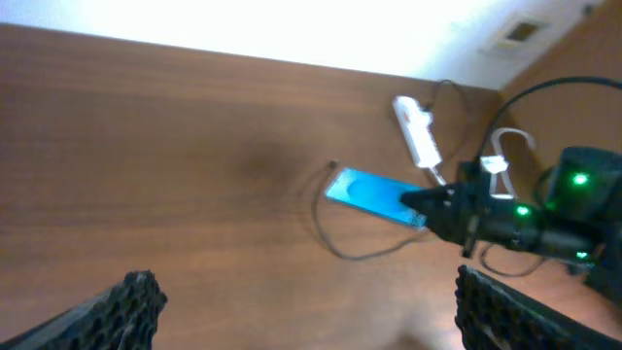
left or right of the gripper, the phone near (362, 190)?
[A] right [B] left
[A] right
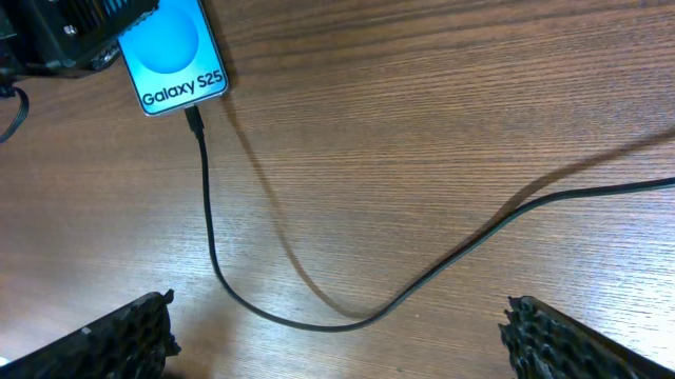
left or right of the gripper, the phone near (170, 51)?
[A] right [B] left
[B] left
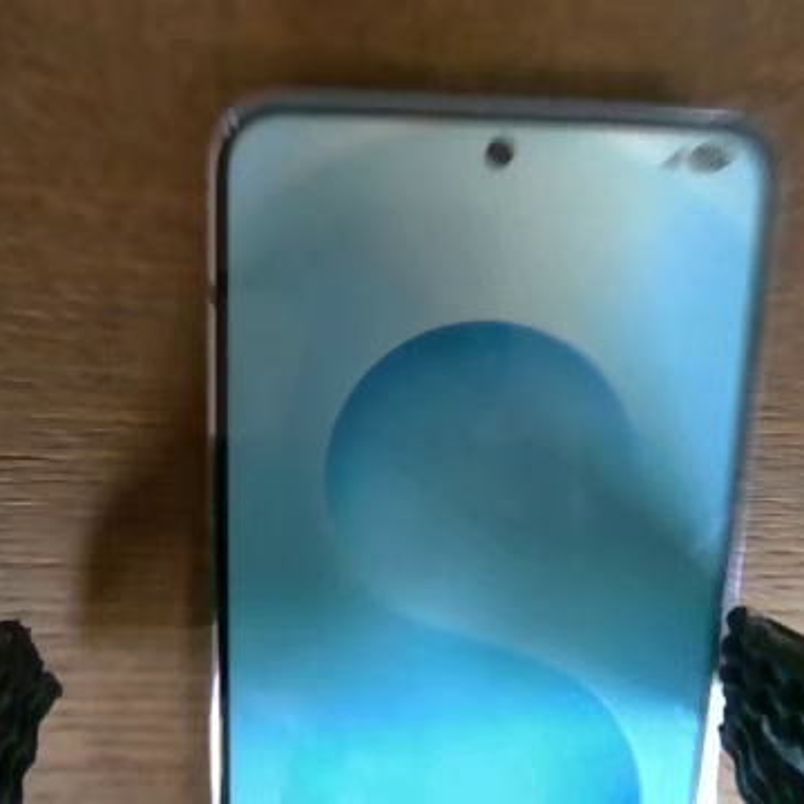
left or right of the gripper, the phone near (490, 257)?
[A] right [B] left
[A] right
